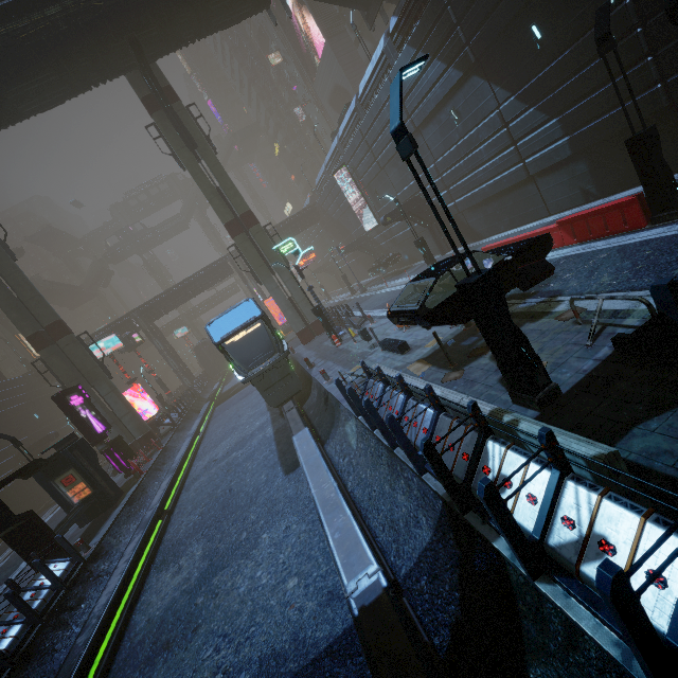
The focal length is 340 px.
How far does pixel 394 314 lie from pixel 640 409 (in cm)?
528

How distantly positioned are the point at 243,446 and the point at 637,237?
16.8 m

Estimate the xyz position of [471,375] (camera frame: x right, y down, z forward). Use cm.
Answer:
(311, 86, 794)

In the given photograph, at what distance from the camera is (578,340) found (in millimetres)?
6793

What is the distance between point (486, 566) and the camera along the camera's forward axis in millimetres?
4320

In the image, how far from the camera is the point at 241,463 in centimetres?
1462

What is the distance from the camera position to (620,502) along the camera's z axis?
3025mm

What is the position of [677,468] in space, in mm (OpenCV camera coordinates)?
(3715, 1424, 3721)

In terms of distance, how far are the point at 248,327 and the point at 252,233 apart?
11.0 m

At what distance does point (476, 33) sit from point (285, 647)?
22.7 meters

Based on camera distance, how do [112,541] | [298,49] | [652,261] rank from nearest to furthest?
1. [652,261]
2. [112,541]
3. [298,49]

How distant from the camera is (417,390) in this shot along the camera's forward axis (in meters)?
7.05

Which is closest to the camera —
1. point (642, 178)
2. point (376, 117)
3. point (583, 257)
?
point (642, 178)

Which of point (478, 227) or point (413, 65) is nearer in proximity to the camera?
point (413, 65)

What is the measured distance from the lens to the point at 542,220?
17.7 metres

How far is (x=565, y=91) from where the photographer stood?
1373cm

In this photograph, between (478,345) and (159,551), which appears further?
(159,551)

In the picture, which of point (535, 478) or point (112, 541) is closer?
point (535, 478)

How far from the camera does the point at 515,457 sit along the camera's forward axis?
416cm

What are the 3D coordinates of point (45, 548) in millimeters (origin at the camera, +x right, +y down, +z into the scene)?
(-10650, 7580, 12281)

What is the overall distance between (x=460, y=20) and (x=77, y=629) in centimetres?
2704

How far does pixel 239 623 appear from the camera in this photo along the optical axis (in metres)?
6.79

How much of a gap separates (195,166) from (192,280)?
21517mm
